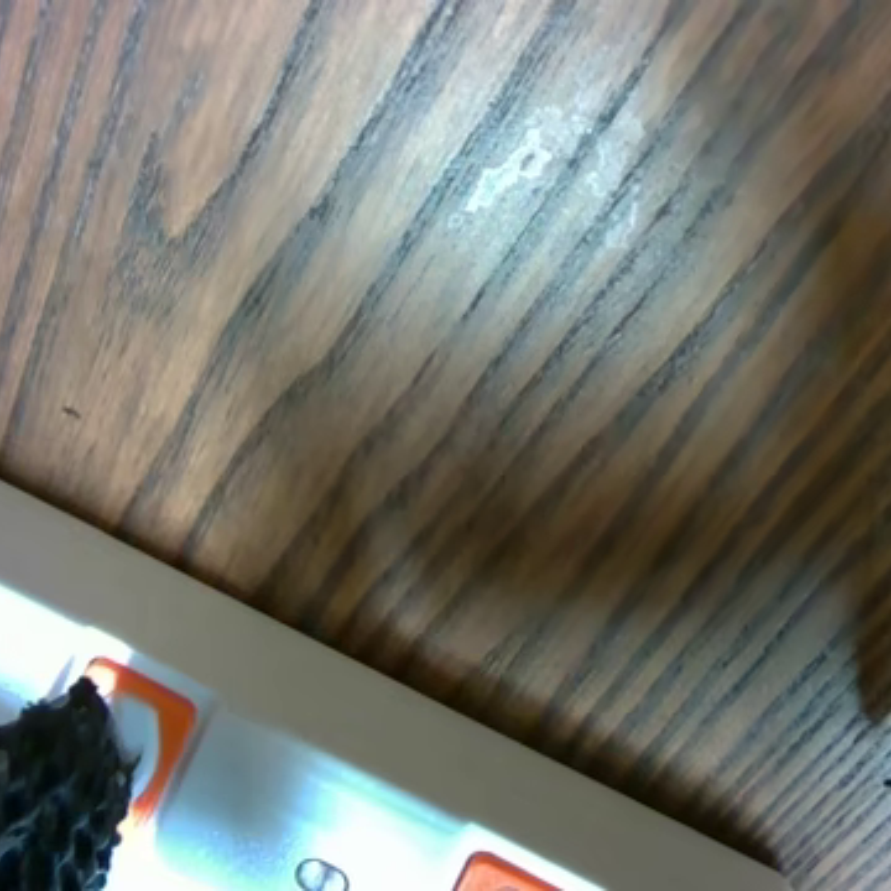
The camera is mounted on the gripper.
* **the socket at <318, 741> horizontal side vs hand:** Left
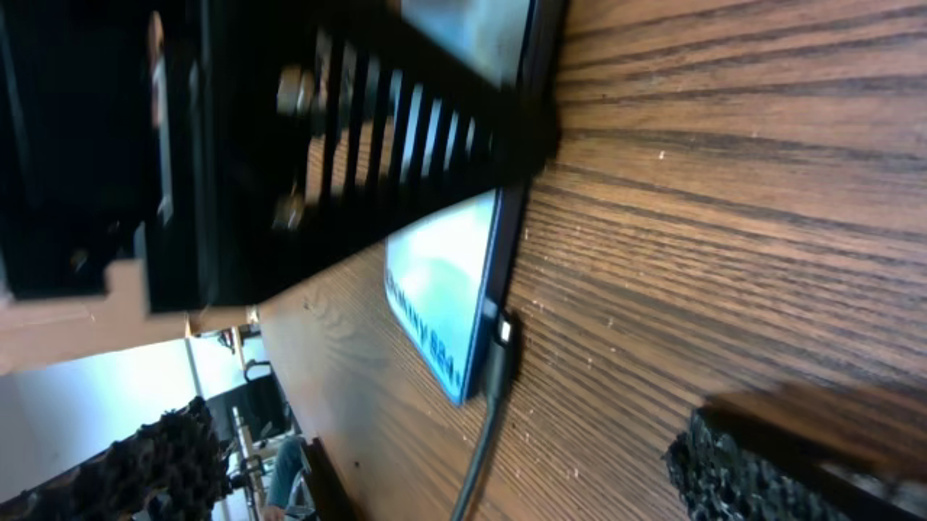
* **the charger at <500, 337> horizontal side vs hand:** Right
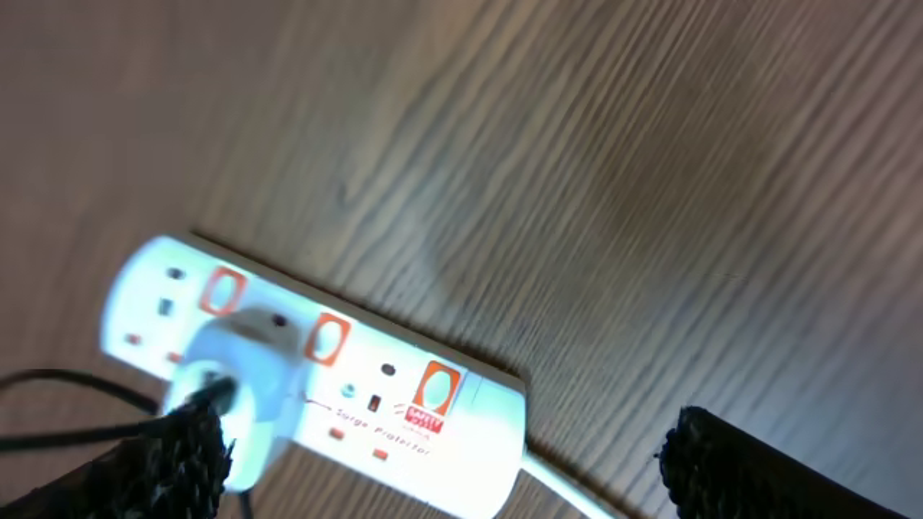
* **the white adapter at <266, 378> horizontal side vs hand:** Left
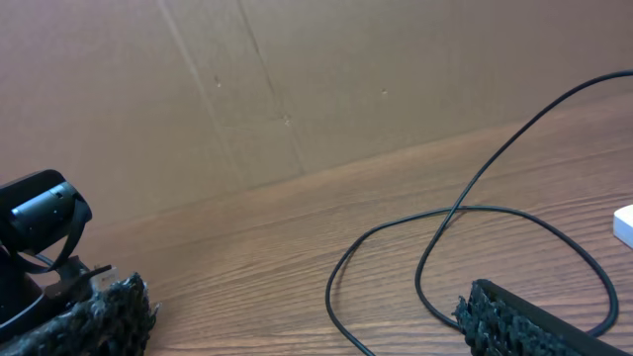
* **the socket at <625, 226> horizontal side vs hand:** Right
